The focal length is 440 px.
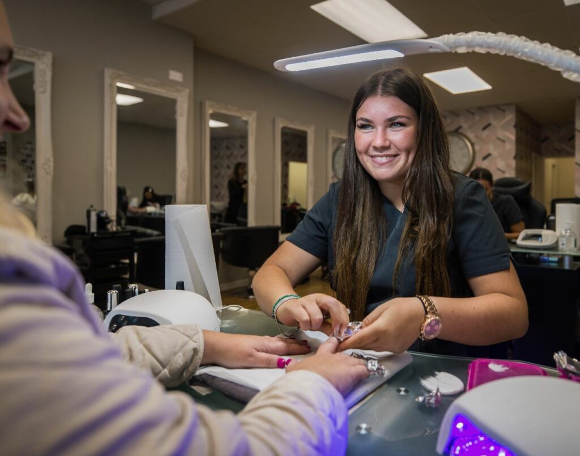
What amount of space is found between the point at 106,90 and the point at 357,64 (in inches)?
120

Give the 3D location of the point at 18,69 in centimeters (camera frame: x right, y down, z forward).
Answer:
(-210, -123, 339)

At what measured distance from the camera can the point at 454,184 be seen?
1.37m

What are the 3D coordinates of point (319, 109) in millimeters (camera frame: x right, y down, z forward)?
(506, -2025, 7473)

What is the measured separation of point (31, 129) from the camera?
349 cm

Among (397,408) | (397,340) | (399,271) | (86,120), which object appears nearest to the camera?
(397,408)

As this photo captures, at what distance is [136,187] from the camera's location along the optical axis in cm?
446

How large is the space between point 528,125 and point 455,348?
9.71 m

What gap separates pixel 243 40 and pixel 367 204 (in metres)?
4.20

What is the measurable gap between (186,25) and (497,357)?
445cm

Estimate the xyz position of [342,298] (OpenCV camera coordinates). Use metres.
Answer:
(0.17, 0.23, 1.43)

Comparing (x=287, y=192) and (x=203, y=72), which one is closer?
(x=203, y=72)

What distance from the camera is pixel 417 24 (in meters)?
4.56

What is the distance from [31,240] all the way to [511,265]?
1235mm

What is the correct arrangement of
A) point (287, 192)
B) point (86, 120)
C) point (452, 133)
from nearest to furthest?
point (86, 120) → point (287, 192) → point (452, 133)

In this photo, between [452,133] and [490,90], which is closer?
[490,90]

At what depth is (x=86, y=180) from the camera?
159 inches

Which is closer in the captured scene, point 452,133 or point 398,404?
point 398,404

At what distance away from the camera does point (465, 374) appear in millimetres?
847

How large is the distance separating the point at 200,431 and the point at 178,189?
4617 millimetres

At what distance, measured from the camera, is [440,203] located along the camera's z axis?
1337 millimetres

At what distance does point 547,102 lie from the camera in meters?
8.10

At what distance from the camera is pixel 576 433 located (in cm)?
50
